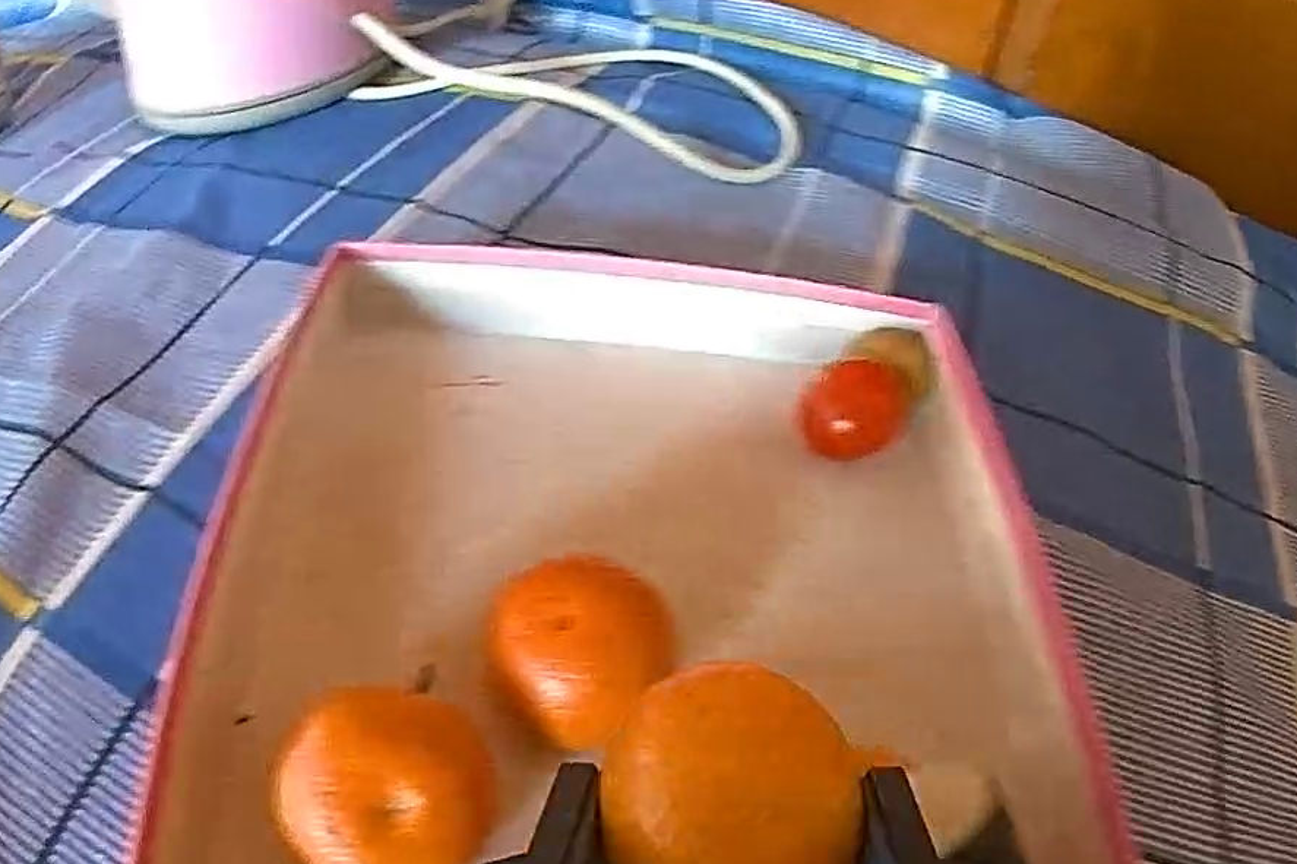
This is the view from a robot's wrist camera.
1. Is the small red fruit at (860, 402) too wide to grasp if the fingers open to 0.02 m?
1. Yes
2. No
1
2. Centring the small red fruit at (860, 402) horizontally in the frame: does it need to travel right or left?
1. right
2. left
2
